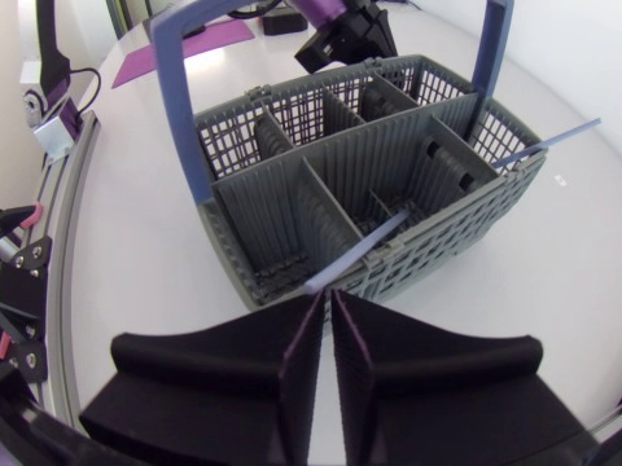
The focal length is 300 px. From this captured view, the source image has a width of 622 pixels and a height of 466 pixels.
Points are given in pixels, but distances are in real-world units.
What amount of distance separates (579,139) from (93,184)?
2.573ft

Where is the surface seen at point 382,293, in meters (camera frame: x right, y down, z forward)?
(0.042, 0.036, 0.168)

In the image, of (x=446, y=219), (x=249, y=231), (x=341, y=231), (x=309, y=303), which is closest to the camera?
(x=309, y=303)

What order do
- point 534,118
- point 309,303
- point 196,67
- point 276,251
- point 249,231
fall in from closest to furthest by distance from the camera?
point 309,303
point 249,231
point 276,251
point 534,118
point 196,67

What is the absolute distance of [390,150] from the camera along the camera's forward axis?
0.194 metres

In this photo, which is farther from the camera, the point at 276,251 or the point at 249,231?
the point at 276,251

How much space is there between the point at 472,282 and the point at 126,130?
51.4 centimetres

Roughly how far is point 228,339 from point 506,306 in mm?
251

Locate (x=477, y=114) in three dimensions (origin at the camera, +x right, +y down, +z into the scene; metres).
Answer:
(0.133, -0.095, 0.196)

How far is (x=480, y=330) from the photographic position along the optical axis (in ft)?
0.677

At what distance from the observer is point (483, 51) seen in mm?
156

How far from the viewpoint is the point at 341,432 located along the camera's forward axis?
176 millimetres

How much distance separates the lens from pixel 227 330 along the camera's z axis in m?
0.058

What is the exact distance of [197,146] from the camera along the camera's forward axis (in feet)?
0.382

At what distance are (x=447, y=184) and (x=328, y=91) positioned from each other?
116 mm

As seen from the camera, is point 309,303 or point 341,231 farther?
point 341,231

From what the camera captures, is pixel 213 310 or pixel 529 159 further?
pixel 213 310

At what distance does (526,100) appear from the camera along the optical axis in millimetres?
391

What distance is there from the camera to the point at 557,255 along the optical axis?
0.762 feet

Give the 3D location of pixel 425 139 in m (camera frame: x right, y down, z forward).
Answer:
(0.084, -0.069, 0.197)

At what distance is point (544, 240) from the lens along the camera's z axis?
0.800ft

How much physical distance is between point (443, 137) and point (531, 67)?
1.890 ft

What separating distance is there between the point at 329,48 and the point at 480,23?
64.2cm
